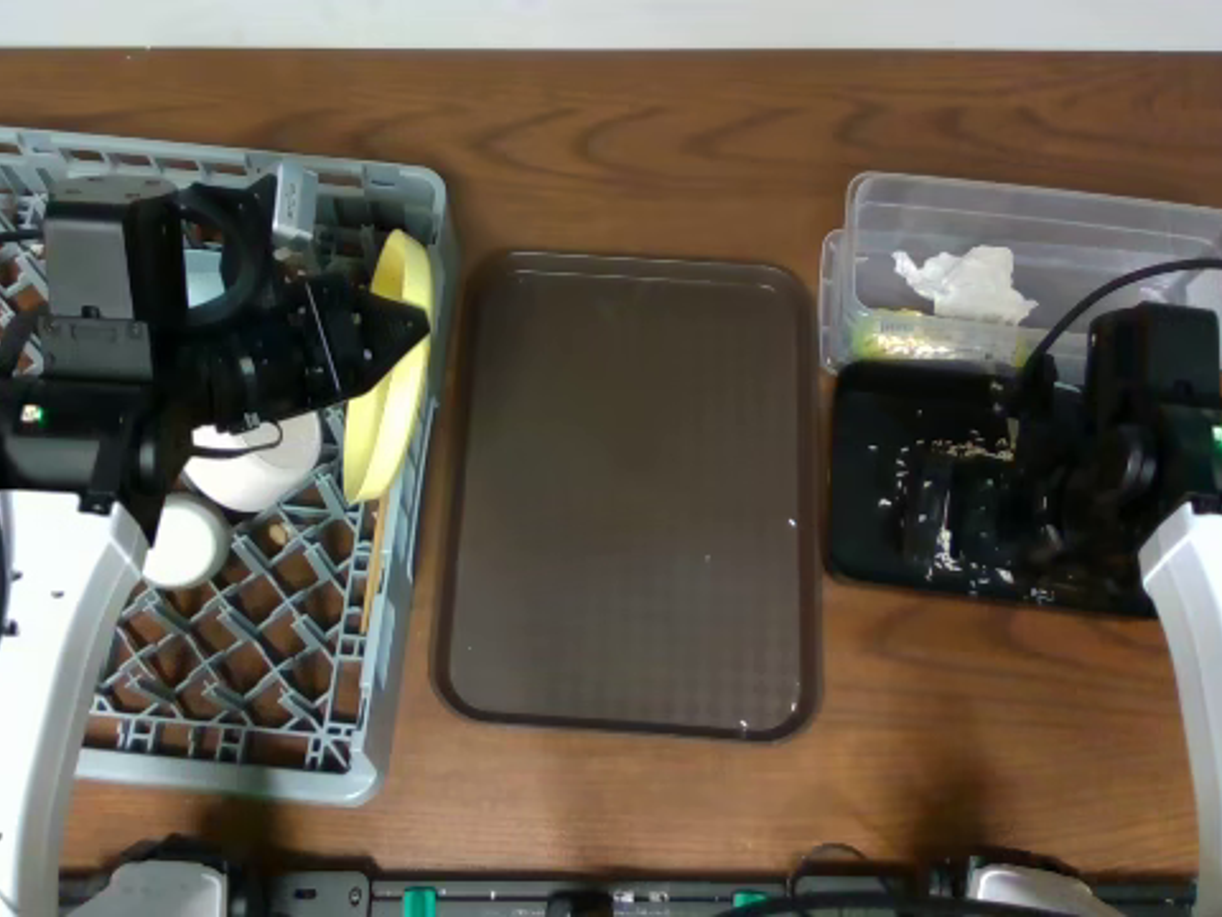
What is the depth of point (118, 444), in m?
0.487
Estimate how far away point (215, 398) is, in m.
0.585
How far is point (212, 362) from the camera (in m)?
0.580
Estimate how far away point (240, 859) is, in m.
0.720
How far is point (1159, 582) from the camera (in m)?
0.513
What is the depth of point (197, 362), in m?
0.576
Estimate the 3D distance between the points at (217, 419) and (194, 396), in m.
0.025
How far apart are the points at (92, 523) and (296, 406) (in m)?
0.178
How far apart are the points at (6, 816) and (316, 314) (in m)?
0.279
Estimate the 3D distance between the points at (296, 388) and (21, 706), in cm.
23.4
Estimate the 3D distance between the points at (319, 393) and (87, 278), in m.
0.135
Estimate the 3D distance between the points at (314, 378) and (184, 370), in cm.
6.8
